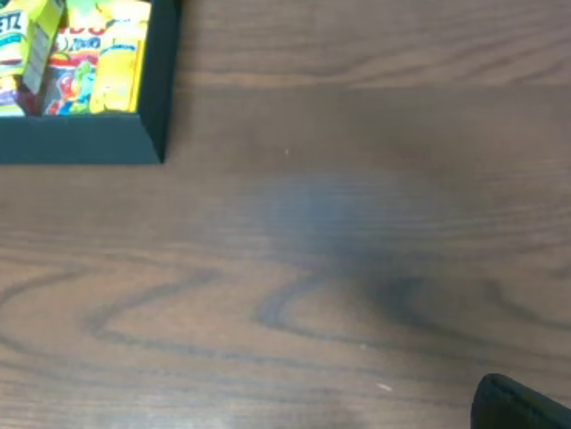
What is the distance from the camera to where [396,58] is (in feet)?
1.61

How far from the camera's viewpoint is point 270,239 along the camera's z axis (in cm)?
41.6

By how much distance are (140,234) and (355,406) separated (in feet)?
0.71

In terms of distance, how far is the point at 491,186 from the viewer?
43.6 centimetres

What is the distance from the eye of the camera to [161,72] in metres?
0.45

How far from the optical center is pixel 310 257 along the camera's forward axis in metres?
0.41

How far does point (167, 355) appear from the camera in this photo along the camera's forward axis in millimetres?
376

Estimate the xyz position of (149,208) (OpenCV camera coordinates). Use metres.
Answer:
(-0.119, -0.005, 0.426)

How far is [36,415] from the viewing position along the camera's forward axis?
1.167ft

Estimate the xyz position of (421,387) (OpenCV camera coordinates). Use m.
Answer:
(0.097, 0.125, 0.371)

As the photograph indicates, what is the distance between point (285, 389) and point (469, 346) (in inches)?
5.46

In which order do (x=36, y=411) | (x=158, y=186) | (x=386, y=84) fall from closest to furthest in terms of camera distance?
(x=36, y=411) → (x=158, y=186) → (x=386, y=84)

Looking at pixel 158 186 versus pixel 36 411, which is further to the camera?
pixel 158 186

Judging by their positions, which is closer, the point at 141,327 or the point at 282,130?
the point at 141,327

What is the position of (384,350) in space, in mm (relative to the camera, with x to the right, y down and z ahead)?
(72, 102, 381)

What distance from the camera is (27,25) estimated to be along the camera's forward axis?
0.43m

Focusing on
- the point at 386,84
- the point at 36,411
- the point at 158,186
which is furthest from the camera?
the point at 386,84

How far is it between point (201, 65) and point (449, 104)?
23.1 cm

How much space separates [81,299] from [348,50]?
1.099ft

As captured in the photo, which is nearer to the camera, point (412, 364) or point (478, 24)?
point (412, 364)

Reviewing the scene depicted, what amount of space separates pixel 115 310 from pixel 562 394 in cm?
33.4

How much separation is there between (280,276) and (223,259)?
49 millimetres

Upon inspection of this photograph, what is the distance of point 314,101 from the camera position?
471mm
